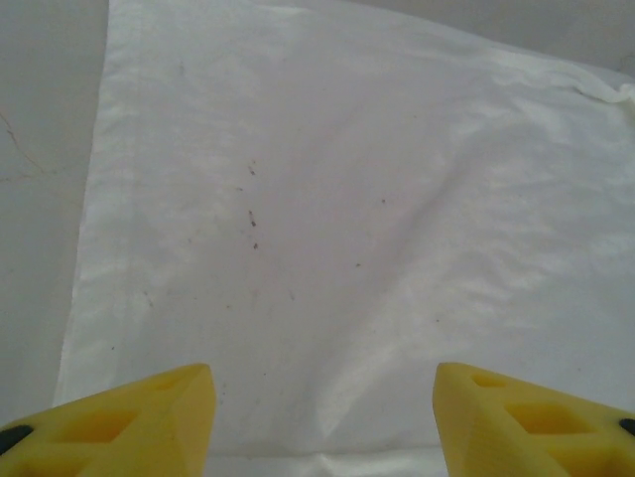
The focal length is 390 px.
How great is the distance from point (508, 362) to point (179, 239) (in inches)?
7.60

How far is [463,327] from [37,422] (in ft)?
0.666

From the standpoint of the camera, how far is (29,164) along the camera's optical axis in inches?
7.78

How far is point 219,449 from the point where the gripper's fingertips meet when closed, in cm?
10.9

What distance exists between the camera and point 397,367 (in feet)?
0.667

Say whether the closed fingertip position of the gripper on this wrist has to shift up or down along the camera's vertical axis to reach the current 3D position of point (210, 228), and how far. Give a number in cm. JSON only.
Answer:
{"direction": "up", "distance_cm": 4.0}

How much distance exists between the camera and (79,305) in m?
0.180

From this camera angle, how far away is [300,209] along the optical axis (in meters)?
0.223

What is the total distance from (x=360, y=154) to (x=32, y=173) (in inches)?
7.12

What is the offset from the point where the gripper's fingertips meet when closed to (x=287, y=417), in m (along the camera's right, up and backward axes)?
(-0.016, -0.050, -0.089)

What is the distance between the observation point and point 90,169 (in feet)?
0.670

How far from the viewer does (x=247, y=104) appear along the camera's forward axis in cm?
24.1

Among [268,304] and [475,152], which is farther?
[475,152]

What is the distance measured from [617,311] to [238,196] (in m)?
0.251

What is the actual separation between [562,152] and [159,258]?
0.951 feet

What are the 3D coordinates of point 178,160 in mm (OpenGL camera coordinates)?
(-78, 43, -217)

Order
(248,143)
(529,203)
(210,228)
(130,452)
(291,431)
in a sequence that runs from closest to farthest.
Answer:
(130,452) < (291,431) < (210,228) < (248,143) < (529,203)

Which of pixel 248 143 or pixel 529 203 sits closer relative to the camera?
pixel 248 143

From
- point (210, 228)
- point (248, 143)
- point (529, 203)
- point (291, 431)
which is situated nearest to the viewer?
point (291, 431)

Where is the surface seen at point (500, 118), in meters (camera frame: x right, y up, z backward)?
(0.136, 0.089, -0.289)

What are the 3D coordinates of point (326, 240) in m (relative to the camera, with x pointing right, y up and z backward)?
(0.005, -0.002, -0.220)

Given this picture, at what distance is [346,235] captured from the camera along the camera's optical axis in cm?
22.4

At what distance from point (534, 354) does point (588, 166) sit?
16.0cm

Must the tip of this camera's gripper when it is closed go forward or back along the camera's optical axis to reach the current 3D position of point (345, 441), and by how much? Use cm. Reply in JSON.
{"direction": "forward", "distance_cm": 9.1}

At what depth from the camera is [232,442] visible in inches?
6.87

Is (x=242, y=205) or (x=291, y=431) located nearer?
(x=291, y=431)

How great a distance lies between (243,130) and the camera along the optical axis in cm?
23.4
